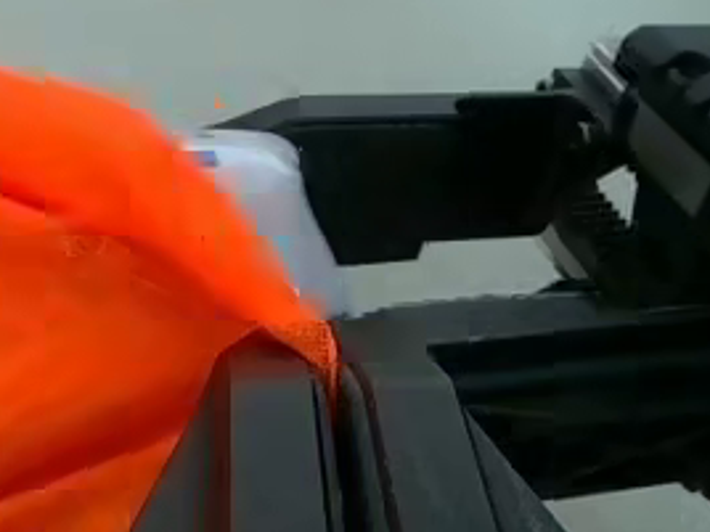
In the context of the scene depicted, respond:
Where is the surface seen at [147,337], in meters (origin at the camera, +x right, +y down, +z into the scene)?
(-0.021, 0.007, 0.106)

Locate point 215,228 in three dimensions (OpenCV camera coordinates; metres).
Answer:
(-0.014, -0.004, 0.100)

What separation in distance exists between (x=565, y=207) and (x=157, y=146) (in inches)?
3.43

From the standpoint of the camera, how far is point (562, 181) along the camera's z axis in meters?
0.173

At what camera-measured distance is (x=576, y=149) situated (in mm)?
170

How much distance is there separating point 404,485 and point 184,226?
40 mm

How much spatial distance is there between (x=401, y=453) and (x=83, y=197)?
5.0 cm

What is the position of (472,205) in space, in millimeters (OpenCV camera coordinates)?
(18, -10, 172)

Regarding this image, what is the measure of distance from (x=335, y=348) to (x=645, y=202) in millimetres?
91

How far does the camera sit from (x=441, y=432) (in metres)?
0.076

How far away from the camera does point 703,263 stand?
0.505 ft

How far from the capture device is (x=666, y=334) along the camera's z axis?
0.438 ft

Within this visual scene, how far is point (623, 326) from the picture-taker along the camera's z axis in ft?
0.425

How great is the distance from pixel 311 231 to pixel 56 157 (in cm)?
3.8

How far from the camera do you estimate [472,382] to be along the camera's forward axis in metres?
0.118

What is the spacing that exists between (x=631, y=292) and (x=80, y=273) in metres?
0.090

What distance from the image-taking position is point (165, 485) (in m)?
0.073

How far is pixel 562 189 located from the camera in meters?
0.174
